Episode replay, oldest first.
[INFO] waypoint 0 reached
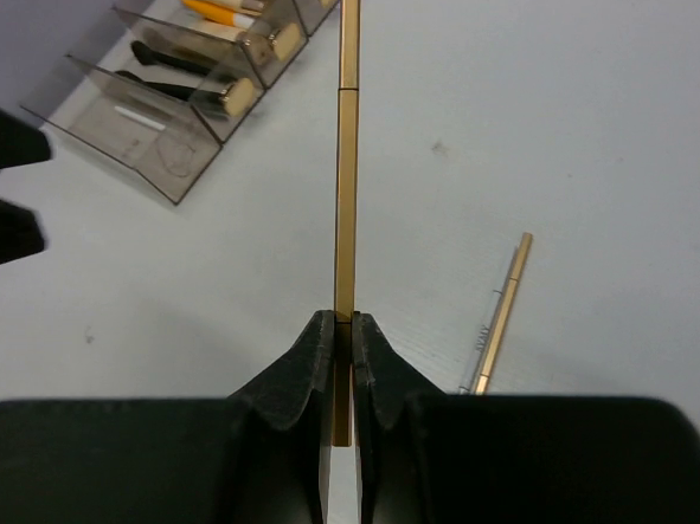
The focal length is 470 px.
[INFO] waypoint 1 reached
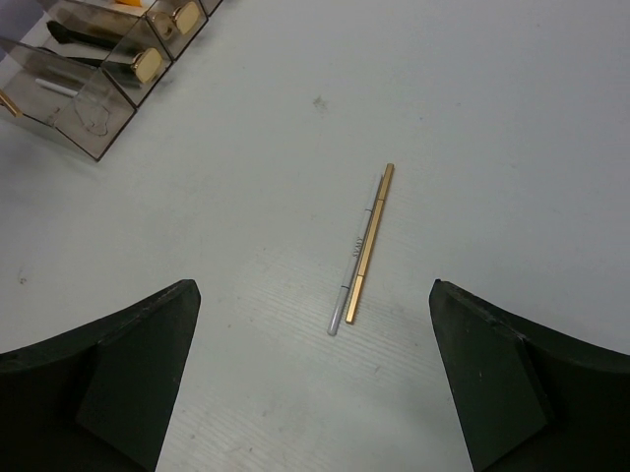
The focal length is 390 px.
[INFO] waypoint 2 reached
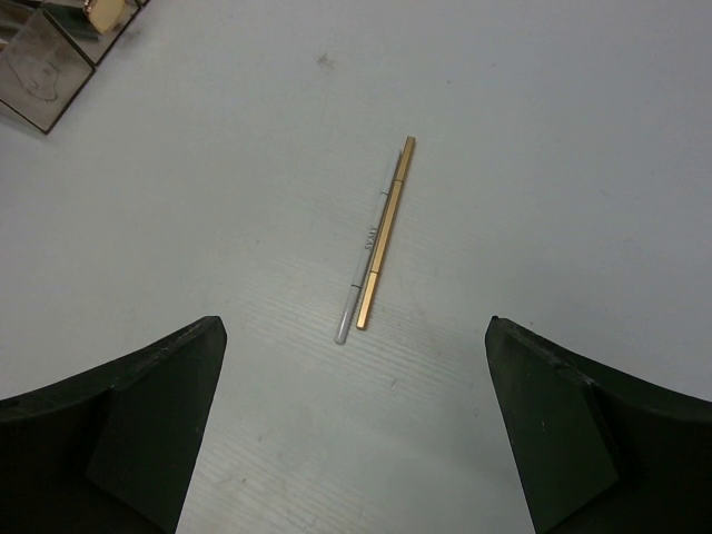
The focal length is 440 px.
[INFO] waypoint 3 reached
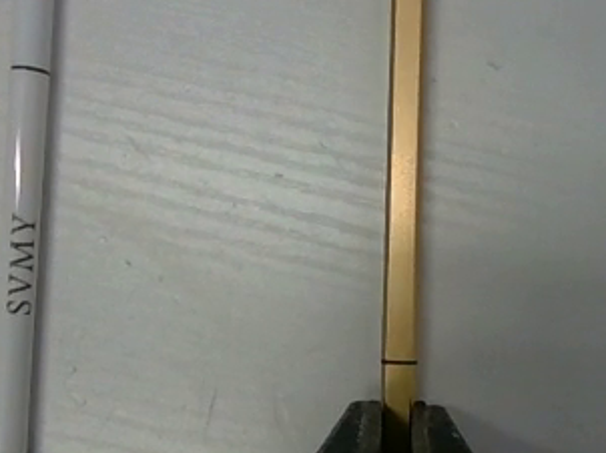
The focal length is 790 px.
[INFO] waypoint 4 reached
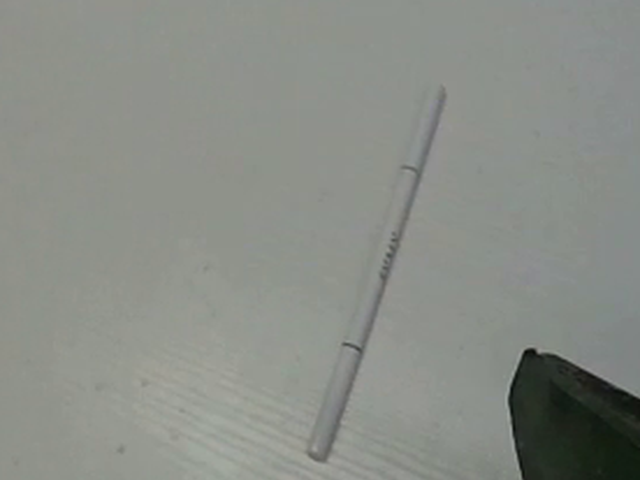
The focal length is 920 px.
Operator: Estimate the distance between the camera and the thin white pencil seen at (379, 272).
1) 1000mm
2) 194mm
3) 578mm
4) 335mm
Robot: 4
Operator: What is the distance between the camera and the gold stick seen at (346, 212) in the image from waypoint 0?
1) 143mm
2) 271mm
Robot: 1
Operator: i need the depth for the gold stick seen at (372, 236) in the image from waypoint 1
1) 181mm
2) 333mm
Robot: 2
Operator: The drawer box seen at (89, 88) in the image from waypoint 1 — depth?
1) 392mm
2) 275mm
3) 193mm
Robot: 1
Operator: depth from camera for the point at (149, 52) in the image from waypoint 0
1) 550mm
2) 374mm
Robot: 1
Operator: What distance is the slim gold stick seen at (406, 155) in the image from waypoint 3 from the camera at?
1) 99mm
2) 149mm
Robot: 2
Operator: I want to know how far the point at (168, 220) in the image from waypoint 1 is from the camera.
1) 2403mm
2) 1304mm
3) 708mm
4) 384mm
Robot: 4
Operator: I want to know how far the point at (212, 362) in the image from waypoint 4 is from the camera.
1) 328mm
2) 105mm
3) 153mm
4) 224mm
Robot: 1
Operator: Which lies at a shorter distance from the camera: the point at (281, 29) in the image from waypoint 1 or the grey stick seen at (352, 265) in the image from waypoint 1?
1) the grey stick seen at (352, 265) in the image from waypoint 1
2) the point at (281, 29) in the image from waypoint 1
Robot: 1
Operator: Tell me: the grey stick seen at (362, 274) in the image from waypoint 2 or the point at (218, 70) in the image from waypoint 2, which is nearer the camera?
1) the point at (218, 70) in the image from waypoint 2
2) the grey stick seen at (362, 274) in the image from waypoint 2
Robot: 2
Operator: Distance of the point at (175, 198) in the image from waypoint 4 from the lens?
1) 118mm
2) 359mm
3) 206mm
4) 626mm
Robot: 2
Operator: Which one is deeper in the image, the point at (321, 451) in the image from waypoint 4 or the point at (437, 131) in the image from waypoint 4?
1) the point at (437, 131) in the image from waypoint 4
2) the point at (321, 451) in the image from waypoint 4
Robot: 1
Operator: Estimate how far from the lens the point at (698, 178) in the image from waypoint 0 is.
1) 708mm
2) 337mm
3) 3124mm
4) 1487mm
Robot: 2
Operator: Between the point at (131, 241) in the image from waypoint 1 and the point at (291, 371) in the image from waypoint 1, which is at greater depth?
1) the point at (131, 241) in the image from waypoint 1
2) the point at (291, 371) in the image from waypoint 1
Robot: 1
